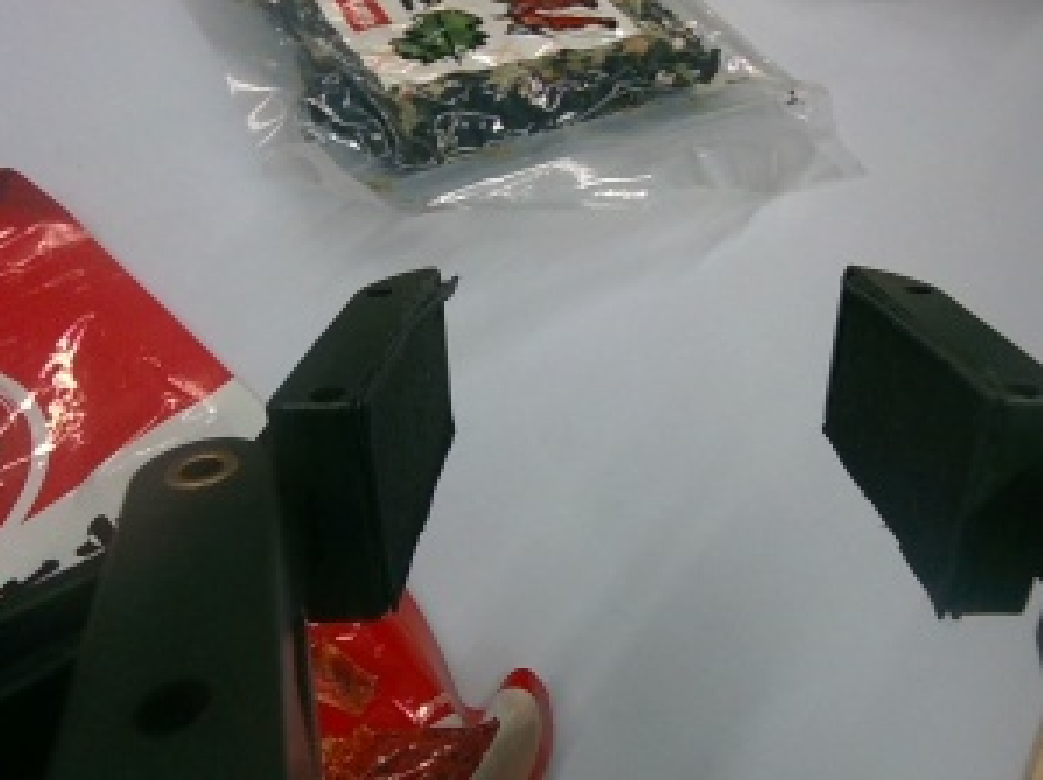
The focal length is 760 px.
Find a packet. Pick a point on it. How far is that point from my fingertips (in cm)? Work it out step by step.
Where the fingertips would meet: at (628, 328), depth ≈ 10.8 cm
Packet: at (439, 57), depth ≈ 24.6 cm
Ahead = object depth − fingertip depth = 24.6 − 10.8 = 13.8 cm
Right of the fingertips ≈ -5.5 cm
Down from the fingertips ≈ -9.4 cm
Total distance = √(ahead² + right² + down²) = √(13.8² + (-5.5)² + (-9.4)²) = 17.6 cm
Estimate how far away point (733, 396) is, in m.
0.200
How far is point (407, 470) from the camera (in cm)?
8.9
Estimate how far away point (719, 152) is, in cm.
25.1
